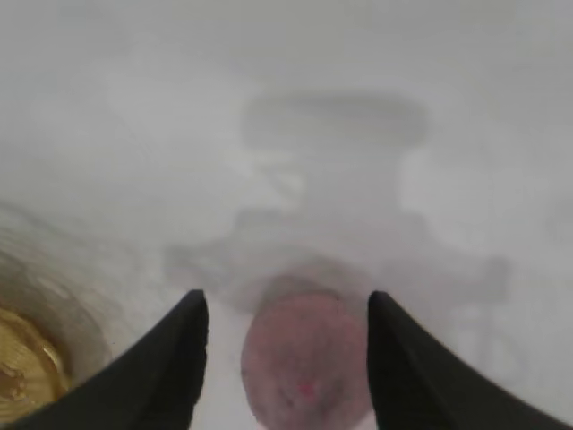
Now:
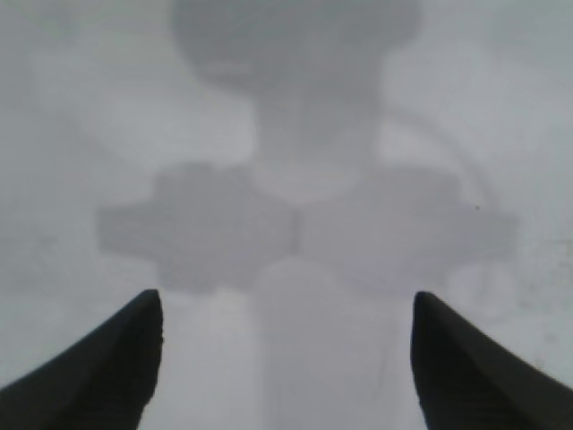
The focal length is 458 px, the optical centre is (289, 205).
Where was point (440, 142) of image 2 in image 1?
out of view
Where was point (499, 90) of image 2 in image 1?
out of view
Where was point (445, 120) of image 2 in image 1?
out of view
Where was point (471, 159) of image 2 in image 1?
out of view
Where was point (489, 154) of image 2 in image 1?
out of view
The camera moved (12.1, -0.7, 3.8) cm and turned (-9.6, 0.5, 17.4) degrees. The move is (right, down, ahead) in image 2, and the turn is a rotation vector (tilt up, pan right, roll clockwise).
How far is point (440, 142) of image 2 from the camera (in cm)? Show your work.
Same point in image 1: out of view, so can't triangulate
Depth by eye ≈ 18.2 cm
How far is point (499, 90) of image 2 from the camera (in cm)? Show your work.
Same point in image 1: out of view, so can't triangulate
Depth by eye ≈ 17.7 cm
